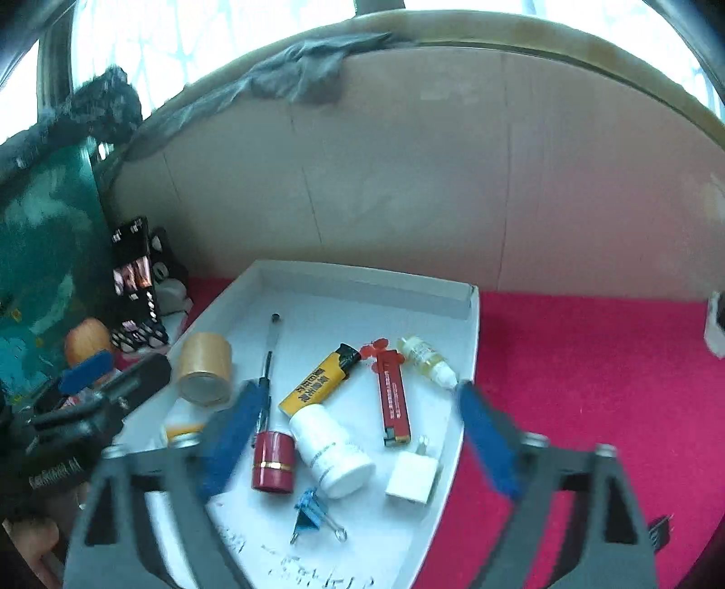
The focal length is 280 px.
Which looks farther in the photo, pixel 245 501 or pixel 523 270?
pixel 523 270

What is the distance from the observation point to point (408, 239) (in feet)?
0.885

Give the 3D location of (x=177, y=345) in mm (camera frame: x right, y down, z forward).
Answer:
(-173, 38, 222)

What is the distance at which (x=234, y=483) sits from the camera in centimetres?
16.0

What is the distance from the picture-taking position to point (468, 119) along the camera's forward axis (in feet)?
0.592

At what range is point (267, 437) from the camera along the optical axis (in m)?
0.158

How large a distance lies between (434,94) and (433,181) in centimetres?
8.0

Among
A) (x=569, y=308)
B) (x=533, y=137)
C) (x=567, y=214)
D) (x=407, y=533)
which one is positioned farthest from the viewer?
(x=569, y=308)

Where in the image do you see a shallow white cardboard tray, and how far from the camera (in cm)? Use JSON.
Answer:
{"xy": [362, 278], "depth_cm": 27.3}

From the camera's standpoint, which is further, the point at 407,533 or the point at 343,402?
the point at 343,402

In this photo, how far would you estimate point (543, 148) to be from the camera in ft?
0.573

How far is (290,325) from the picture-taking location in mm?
279

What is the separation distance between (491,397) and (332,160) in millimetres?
245

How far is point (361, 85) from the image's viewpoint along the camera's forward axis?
18.0cm

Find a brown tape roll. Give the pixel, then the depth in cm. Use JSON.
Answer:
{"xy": [204, 374], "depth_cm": 18.9}

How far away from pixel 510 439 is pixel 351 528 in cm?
12.5

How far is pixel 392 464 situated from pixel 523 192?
0.248 m

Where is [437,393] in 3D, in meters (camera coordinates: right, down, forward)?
(0.060, 0.068, 0.201)

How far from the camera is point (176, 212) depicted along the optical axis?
0.309 m
